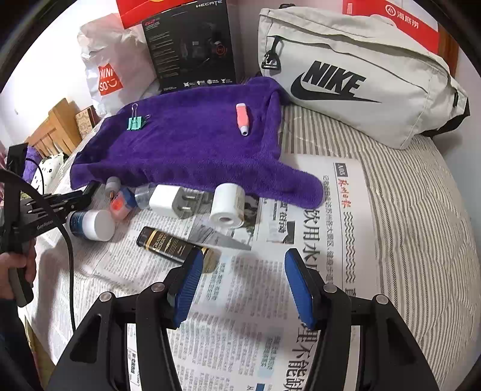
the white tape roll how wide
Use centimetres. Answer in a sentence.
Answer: It's about 2.8 cm across.
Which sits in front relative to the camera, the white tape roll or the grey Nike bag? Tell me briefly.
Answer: Should be the white tape roll.
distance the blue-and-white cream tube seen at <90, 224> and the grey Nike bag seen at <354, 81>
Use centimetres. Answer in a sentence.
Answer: They're about 37.7 cm apart.
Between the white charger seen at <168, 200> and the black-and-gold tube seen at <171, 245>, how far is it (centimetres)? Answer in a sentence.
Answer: That's roughly 4.2 cm.
